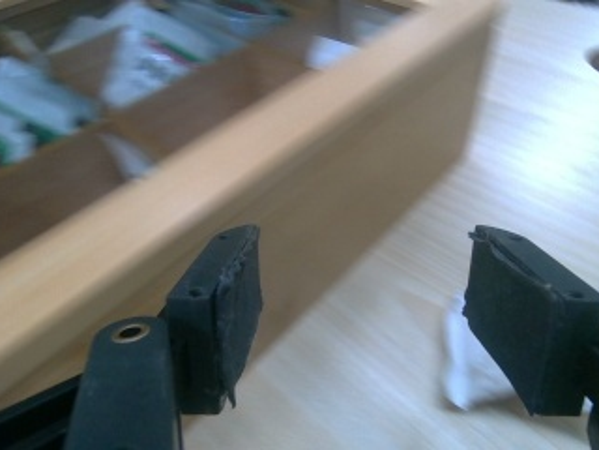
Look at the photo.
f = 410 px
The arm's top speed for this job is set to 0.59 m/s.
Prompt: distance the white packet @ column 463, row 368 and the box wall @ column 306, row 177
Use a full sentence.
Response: The 3D distance between the white packet @ column 463, row 368 and the box wall @ column 306, row 177 comes to 9.6 cm.

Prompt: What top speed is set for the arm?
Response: 0.59 m/s

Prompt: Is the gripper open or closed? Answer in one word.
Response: Open

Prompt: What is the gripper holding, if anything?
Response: The gripper isn't holding anything.

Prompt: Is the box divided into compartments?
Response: Yes, it is.

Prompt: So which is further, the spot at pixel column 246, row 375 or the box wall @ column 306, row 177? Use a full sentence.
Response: Of the spot at pixel column 246, row 375 and the box wall @ column 306, row 177, the camera is farther from the spot at pixel column 246, row 375.

